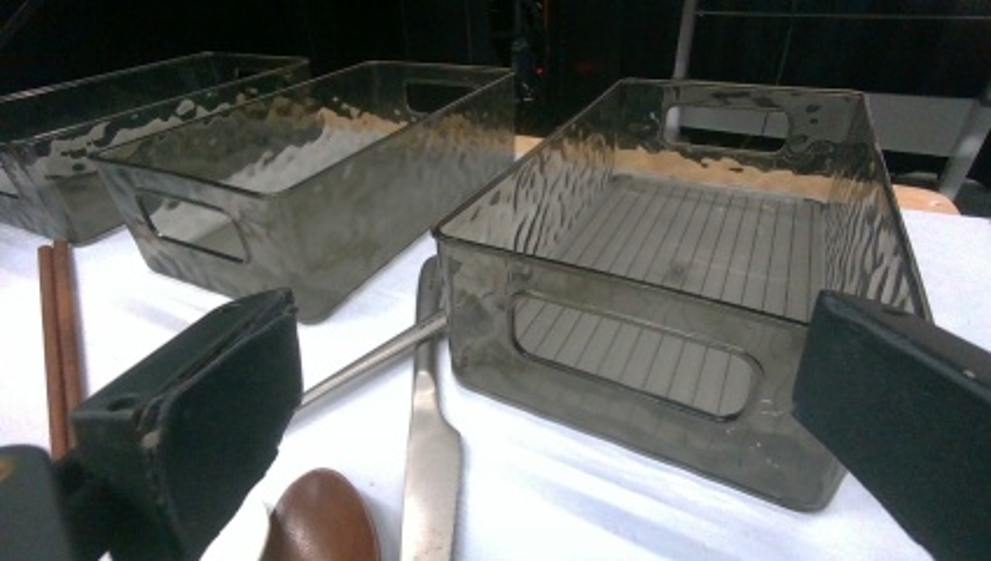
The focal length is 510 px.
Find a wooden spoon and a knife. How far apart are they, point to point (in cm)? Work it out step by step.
Wooden spoon: at (319, 522), depth: about 16.0 cm
Knife: at (431, 456), depth: about 19.4 cm
Difference in the image plane: about 3.3 cm
Depth difference = 19.4 - 16.0 = 3.4 cm
Distance = sqrt(difference in the image plane^2 + depth difference^2) = sqrt(3.3^2 + 3.4^2) = 4.7 cm
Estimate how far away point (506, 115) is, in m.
0.413
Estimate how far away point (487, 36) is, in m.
1.546
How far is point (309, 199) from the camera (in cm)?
24.3
